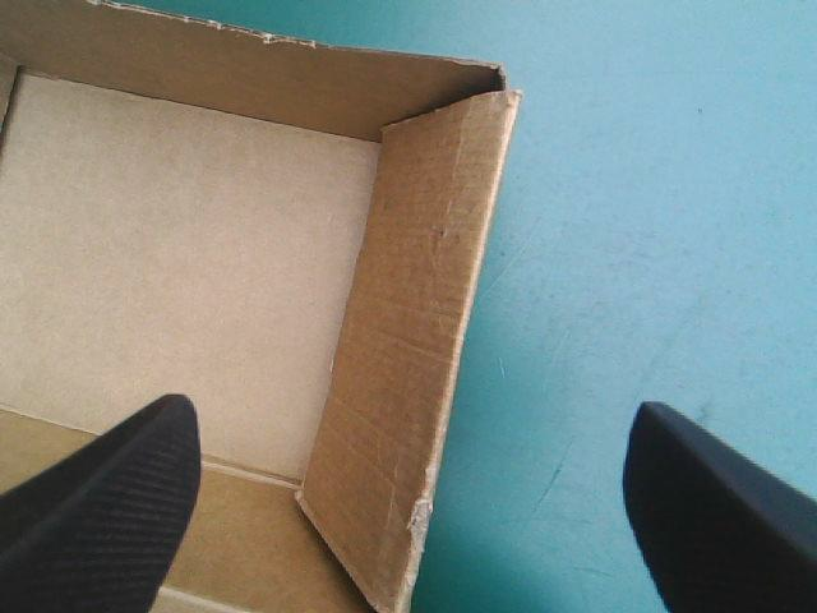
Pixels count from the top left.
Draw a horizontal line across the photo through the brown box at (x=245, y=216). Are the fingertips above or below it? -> below
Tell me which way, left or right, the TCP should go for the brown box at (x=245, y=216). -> left
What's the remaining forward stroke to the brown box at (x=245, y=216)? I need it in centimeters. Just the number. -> 20.3
